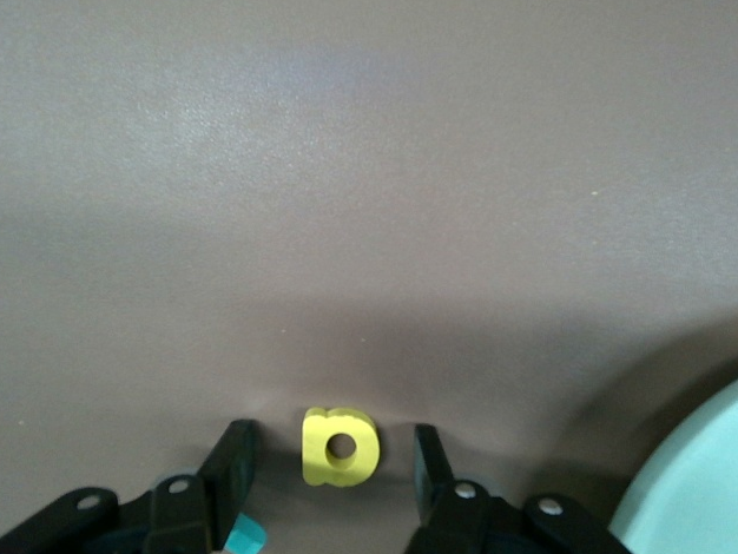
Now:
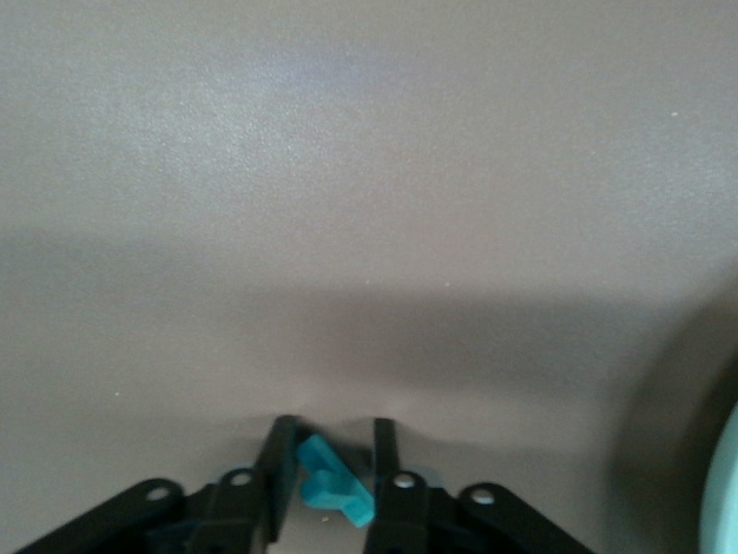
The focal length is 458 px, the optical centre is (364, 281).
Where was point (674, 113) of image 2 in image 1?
[596, 192]
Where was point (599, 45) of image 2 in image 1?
[528, 118]
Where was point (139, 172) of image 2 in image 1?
[62, 201]
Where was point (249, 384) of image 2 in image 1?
[158, 423]
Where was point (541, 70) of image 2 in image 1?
[470, 137]
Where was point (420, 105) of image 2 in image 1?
[348, 160]
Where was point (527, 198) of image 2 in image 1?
[448, 261]
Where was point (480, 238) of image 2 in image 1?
[399, 297]
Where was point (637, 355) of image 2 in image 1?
[546, 425]
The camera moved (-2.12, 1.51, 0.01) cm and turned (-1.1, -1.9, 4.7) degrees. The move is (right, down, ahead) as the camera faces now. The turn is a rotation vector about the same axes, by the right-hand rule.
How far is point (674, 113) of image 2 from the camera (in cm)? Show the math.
Same point in image 1: (596, 192)
Lens distortion: small
With the camera's turn undone = (596, 192) rotated by (1.1, 1.9, -4.7) degrees = (608, 161)
Shift in x = 608 - 674 = -66 px
Pixels from centre = 608 - 364 = 244 px
Depth = (focal length × move right - pixels from centre × move ahead) / shift = (458 × (-2.12) - 244 × 0.01) / (-66) = (-970.96 - 2.44) / (-66) = -973.4 / (-66) = 14.7 cm
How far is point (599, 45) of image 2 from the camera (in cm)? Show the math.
Same point in image 1: (528, 118)
Lens distortion: small
With the camera's turn undone = (528, 118) rotated by (1.1, 1.9, -4.7) degrees = (532, 92)
Shift in x = 532 - 599 = -67 px
Pixels from centre = 532 - 364 = 168 px
Depth = (focal length × move right - pixels from centre × move ahead) / shift = (458 × (-2.12) - 168 × 0.01) / (-67) = (-970.96 - 1.68) / (-67) = -972.64 / (-67) = 14.5 cm
